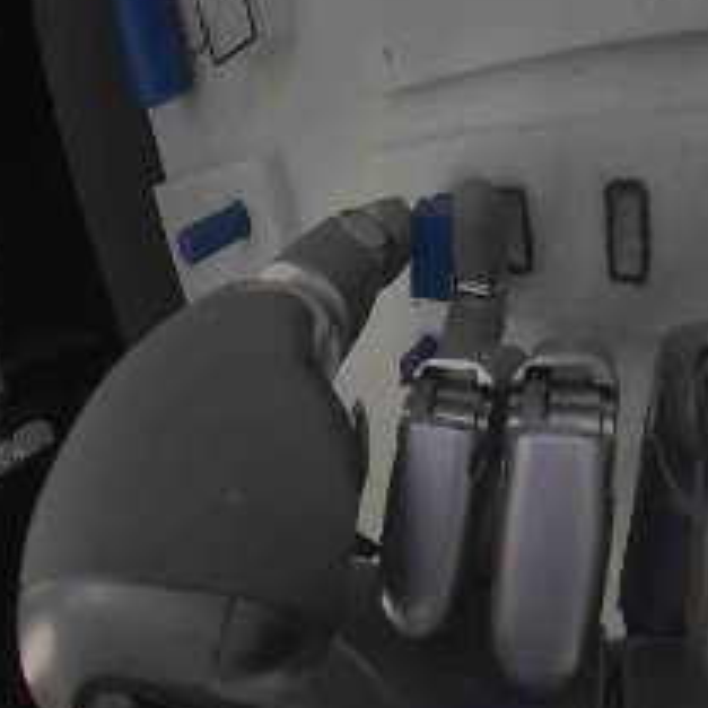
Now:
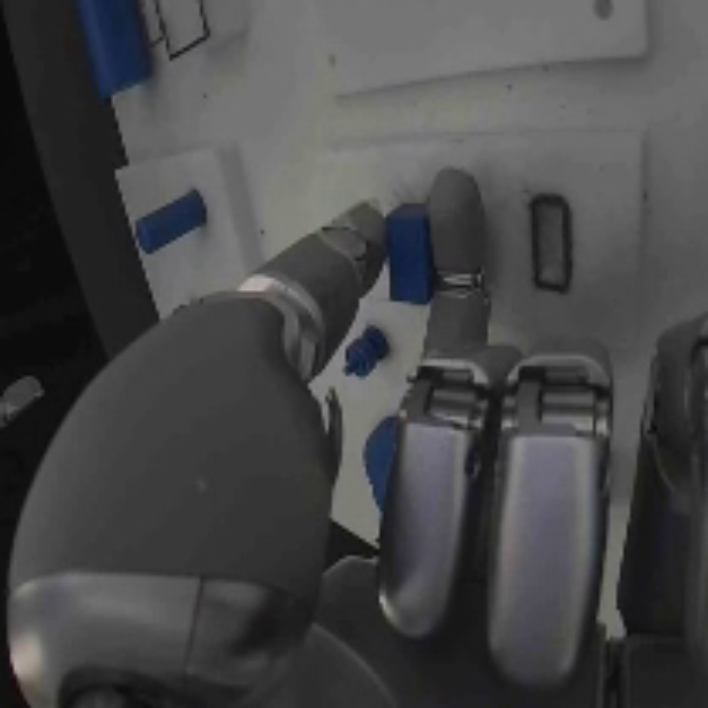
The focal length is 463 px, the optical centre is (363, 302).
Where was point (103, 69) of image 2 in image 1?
[142, 82]
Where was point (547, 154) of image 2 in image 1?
[621, 137]
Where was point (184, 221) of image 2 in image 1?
[226, 234]
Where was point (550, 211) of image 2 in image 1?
[626, 198]
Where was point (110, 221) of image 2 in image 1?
[146, 239]
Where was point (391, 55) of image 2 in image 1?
[452, 44]
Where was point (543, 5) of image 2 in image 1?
out of view
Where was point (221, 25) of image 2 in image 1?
[268, 28]
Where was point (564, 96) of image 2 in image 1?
[635, 78]
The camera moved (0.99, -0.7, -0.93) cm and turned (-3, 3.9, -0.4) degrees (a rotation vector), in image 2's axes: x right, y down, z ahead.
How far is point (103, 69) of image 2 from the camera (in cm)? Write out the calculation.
Match in image 1: (142, 82)
Lens distortion: too large to triangulate
Estimated depth ≈ 23.1 cm
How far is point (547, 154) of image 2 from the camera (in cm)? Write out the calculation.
Match in image 1: (621, 137)
Lens distortion: too large to triangulate
Estimated depth ≈ 11.8 cm
